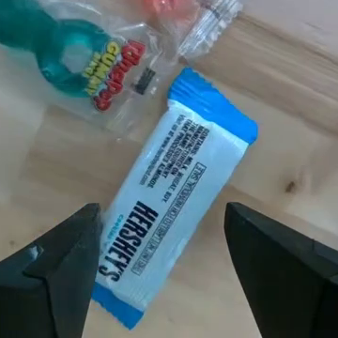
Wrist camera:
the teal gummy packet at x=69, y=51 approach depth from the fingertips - 1.2 centimetres.
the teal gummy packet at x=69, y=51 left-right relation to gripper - Left.
